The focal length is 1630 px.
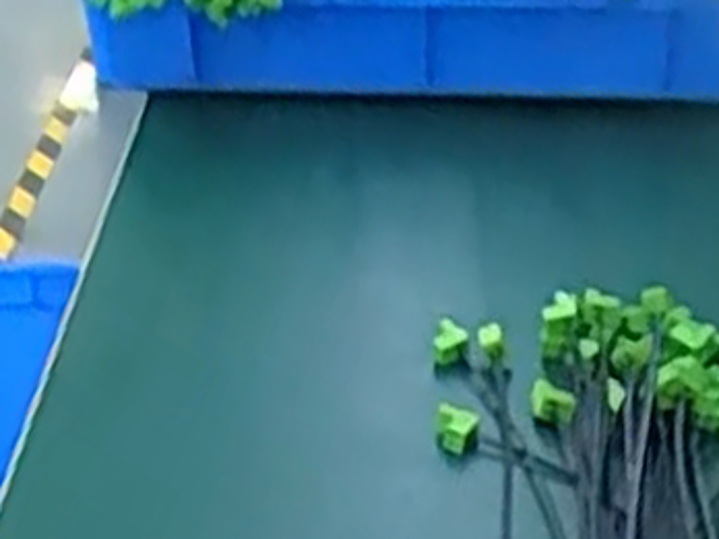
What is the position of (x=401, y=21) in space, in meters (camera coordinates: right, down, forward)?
(0.027, -0.159, 1.036)

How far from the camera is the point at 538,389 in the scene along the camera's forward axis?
73.4cm

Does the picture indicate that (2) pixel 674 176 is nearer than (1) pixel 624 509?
No

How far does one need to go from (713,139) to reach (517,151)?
13.0cm

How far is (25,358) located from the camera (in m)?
1.550

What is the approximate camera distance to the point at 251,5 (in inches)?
39.42

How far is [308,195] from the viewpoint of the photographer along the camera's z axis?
1.034 metres

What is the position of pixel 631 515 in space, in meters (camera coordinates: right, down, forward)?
(0.108, 0.097, 0.648)

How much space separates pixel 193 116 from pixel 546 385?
0.426 meters

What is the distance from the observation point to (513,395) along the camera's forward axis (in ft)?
2.430

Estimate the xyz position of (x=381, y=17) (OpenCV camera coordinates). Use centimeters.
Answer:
(1.4, -16.2, 104.0)

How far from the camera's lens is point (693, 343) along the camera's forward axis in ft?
2.433

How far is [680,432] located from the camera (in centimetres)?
69.3

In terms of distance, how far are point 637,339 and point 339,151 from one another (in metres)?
0.351

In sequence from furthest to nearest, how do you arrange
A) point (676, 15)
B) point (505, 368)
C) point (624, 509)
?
point (676, 15) → point (505, 368) → point (624, 509)

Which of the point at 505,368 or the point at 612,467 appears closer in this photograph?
the point at 612,467

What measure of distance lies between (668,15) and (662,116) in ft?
0.244

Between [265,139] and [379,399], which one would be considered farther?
[265,139]

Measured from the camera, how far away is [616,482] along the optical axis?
2.187 ft

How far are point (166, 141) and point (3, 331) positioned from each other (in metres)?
0.536

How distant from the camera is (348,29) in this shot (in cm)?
105.1

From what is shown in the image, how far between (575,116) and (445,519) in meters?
0.441

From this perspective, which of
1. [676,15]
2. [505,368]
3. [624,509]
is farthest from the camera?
[676,15]
